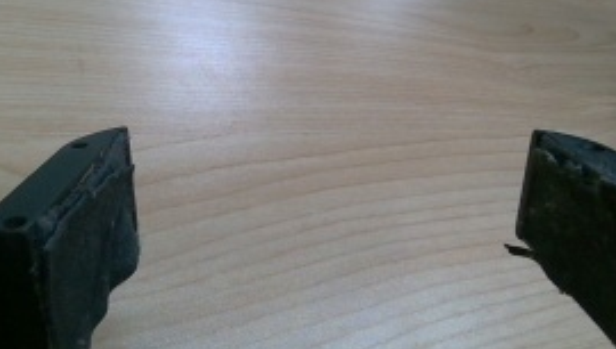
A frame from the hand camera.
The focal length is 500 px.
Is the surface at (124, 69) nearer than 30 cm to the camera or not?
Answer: yes
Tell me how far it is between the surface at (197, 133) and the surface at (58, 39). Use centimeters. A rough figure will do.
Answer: 6 cm
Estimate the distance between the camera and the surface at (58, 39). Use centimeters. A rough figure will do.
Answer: 17 cm
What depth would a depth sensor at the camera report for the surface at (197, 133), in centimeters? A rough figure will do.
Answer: 16 cm
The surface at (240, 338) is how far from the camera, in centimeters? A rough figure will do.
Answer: 12 cm
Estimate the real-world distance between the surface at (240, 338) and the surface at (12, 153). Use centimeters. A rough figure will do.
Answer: 8 cm
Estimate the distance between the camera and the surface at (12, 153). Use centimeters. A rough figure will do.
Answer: 13 cm
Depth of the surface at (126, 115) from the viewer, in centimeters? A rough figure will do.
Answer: 16 cm
